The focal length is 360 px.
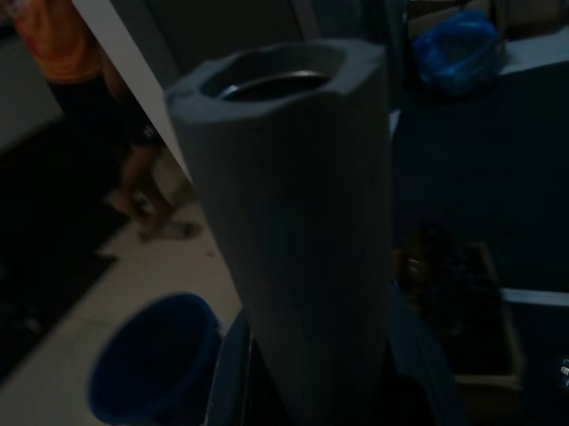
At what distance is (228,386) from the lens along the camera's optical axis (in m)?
0.066

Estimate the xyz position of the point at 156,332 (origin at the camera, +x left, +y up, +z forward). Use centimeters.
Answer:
(31.2, -29.7, 86.4)

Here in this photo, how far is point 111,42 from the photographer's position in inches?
42.97

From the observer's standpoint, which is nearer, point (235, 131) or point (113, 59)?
point (235, 131)

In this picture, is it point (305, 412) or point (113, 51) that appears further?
point (113, 51)

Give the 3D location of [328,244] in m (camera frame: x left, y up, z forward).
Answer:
(-0.007, -0.006, 0.057)

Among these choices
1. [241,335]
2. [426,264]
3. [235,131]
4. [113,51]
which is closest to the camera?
[235,131]

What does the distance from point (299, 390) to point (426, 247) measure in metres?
0.660

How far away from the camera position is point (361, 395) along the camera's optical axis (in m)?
0.065

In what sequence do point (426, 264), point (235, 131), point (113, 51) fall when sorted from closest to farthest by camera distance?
point (235, 131) → point (426, 264) → point (113, 51)

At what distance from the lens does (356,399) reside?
65 mm

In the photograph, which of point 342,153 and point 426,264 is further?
point 426,264

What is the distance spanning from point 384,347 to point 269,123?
46 mm

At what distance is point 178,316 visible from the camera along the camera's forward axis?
0.850m

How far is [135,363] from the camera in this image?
2.710ft

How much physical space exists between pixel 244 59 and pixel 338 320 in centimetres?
5.0

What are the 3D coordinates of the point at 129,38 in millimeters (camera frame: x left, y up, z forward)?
(463, 506, 1059)

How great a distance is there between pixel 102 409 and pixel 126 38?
976 mm

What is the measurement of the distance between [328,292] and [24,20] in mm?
1457

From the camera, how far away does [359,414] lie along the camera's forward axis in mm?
67

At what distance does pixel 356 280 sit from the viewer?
0.063 m

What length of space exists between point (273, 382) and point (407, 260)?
2.331ft

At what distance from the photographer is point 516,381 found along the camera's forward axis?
0.522 meters
